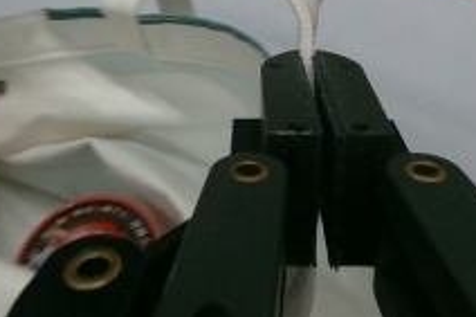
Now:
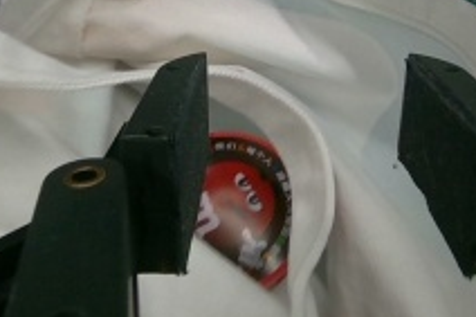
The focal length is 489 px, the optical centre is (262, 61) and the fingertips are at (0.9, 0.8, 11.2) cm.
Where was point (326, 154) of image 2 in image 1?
[176, 191]
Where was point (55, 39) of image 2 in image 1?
out of view
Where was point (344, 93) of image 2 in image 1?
[187, 134]
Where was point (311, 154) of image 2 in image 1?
[158, 197]
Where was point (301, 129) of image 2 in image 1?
[152, 176]
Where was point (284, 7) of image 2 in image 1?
[125, 74]
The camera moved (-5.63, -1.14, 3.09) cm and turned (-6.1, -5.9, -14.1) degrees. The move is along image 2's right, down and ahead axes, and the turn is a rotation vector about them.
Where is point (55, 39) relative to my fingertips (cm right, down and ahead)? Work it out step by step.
Same point in image 1: out of view, so can't triangulate
Estimated depth ≈ 24.8 cm
Right of the camera = (x - centre x) · depth / focal length = (55 - 262) · 24.8 / 489 = -10.5 cm
Down from the camera = (y - centre y) · depth / focal length = (39 - 61) · 24.8 / 489 = -1.1 cm
Offset = (right, down, depth) - fingertips = (-10.5, -1.1, 24.8) - (0.9, 0.8, 11.2) = (-11.4, -1.9, 13.6) cm
Between the fingers? no
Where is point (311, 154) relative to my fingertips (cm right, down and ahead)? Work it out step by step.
Same point in image 1: (158, 197)
Lens distortion: small
Corrected for the turn = (158, 197) rotated by (6.1, 5.9, 14.1) degrees = (188, 119)
Shift in x = 188 - 311 = -123 px
Pixels from centre = 188 - 262 = -74 px
Depth = (focal length · move right - pixels from centre · move ahead) / shift = (489 · (-5.63) - (-74) · 3.09) / (-123) = (-2753.07 - (-228.66)) / (-123) = -2524.41 / (-123) = 20.5 cm
Right of the camera = (x - centre x) · depth / focal length = (311 - 262) · 20.5 / 489 = 2.1 cm
Down from the camera = (y - centre y) · depth / focal length = (154 - 61) · 20.5 / 489 = 3.9 cm
Offset = (right, down, depth) - fingertips = (2.1, 3.9, 20.5) - (0.9, 0.8, 11.2) = (1.2, 3.1, 9.3) cm
Between the fingers? no
